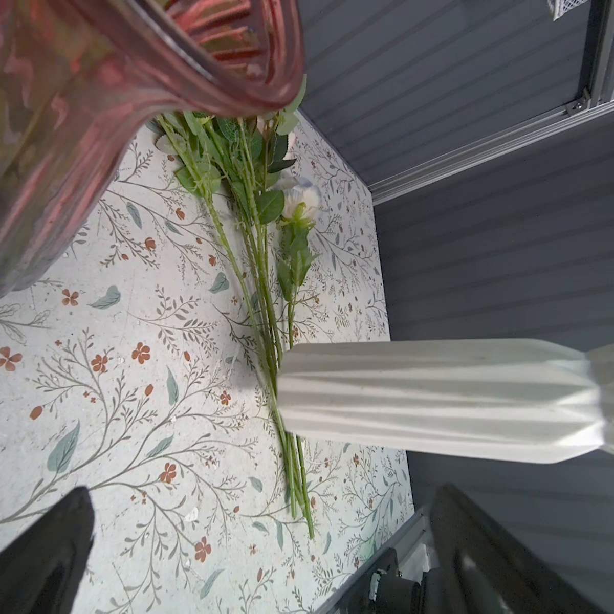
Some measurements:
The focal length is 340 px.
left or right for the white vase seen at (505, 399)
Easy: right.
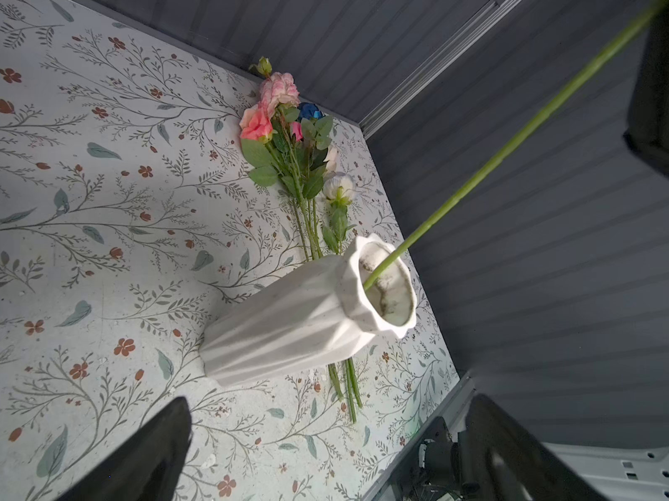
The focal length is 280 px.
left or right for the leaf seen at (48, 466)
Easy: left.
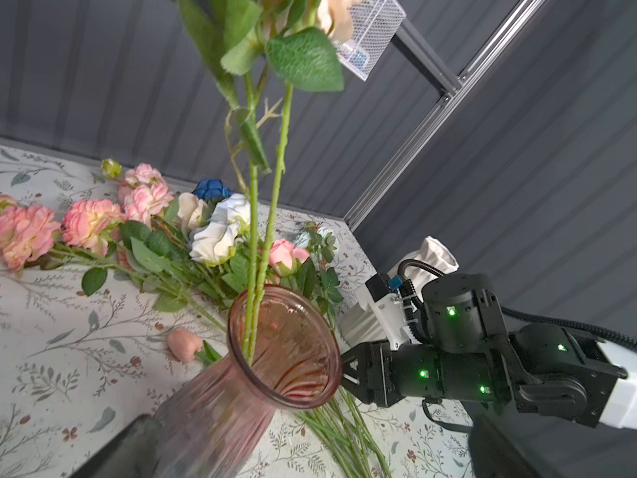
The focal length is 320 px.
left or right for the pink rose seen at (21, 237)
Easy: left.
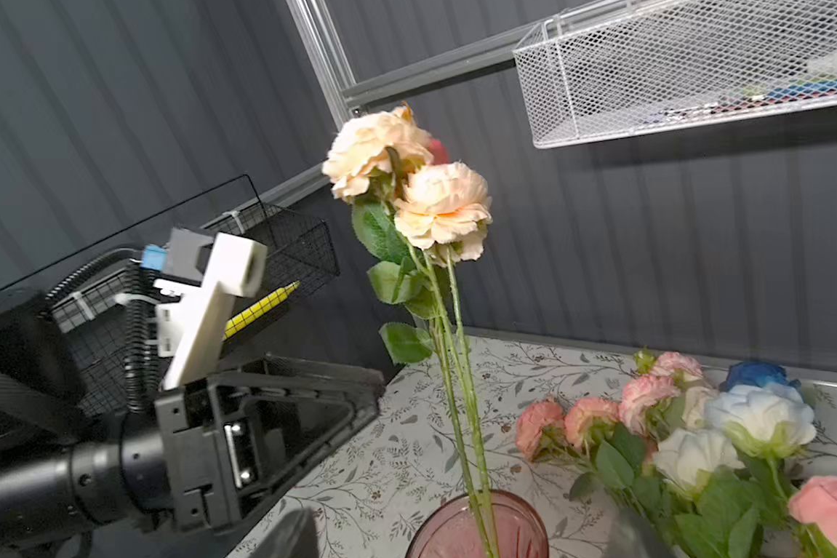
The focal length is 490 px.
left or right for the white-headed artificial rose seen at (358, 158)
Easy: left.
